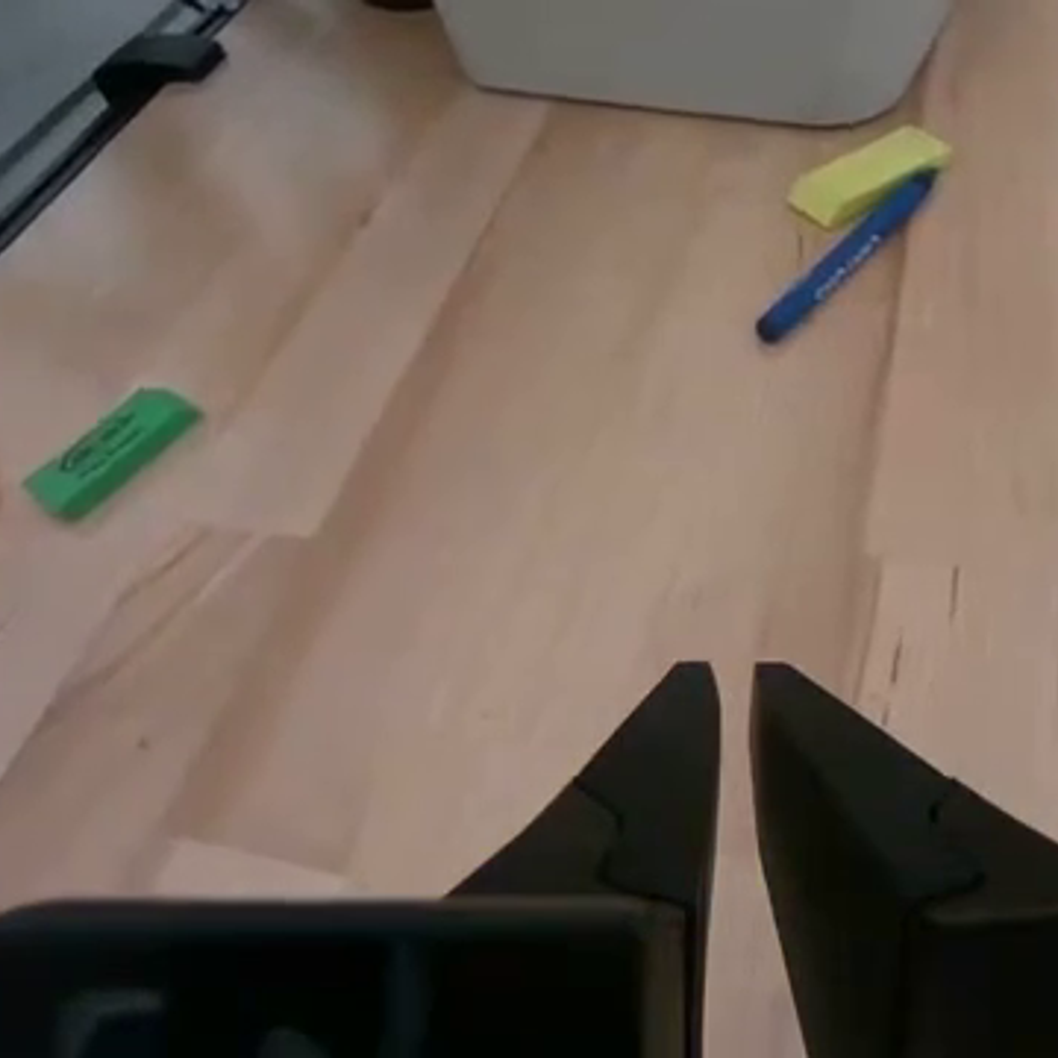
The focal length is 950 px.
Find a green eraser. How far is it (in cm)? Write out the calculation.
Position in the image: (89, 471)
Edges: (43, 506), (182, 397)
Apparent span = √((182 - 43)² + (506 - 397)²) = 177 px
Real span ≈ 4.8 cm
Depth = focal length × real span / apparent span = 950 × 4.8 / 177 = 25.8 cm
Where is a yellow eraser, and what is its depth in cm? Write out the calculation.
Position in the image: (841, 189)
Edges: (801, 211), (941, 141)
Apparent span = √((941 - 801)² + (211 - 141)²) = 157 px
Real span ≈ 5.1 cm
Depth = focal length × real span / apparent span = 950 × 5.1 / 157 = 30.9 cm
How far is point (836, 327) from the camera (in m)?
0.266
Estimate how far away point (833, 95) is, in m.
0.314
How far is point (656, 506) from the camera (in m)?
0.237
